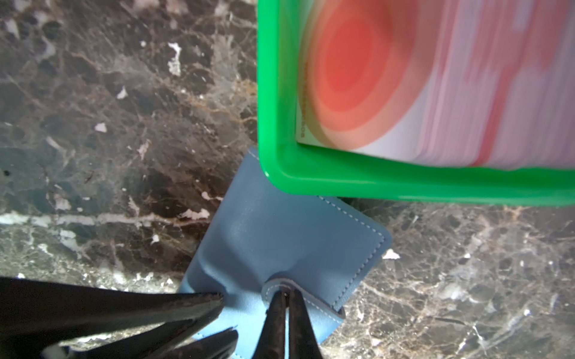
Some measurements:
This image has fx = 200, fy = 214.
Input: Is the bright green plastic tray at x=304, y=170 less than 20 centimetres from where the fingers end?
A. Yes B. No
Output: A
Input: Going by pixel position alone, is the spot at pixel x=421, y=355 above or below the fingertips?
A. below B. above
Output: A
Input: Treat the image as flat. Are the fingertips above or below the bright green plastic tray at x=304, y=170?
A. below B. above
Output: A
